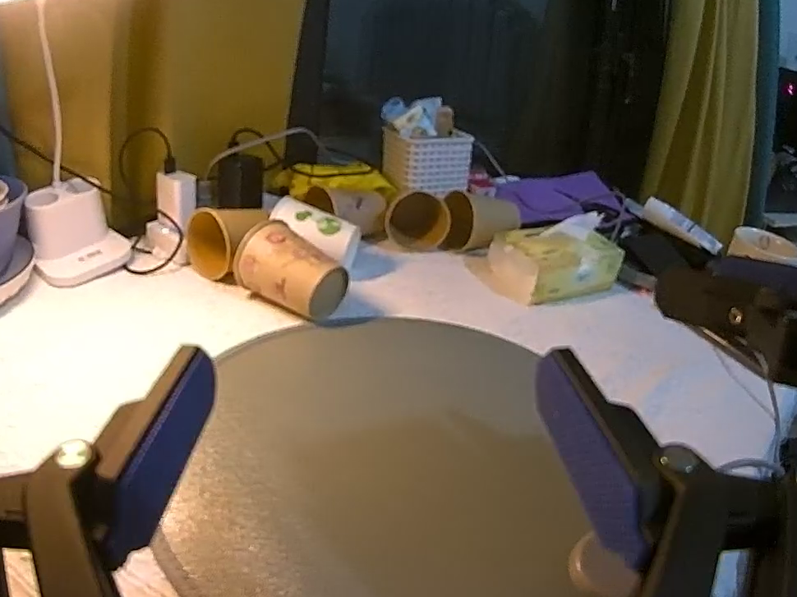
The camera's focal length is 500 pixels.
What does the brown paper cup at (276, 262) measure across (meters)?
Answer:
Close to 0.058 meters.
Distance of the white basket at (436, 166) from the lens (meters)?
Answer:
0.646 meters or so.
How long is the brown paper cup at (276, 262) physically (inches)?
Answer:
It's about 4.0 inches long.
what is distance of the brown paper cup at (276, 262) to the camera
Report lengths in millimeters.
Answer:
Depth: 417 millimeters.
